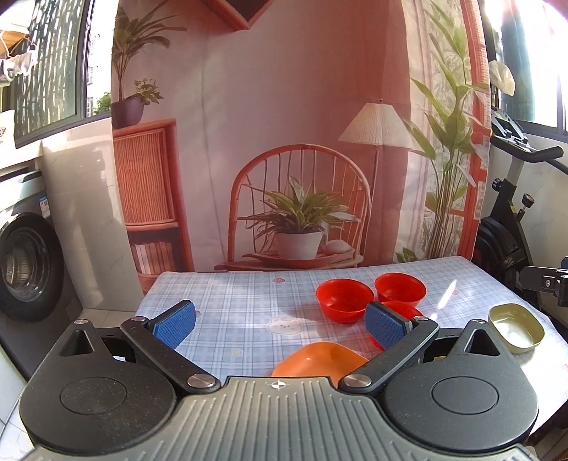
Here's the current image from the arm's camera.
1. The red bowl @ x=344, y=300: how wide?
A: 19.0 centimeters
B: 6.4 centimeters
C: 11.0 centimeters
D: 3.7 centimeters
C
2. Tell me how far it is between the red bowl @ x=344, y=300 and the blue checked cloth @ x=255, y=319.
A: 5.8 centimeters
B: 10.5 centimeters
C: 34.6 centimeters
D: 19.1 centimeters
D
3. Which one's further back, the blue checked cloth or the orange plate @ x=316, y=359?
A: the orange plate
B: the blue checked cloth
B
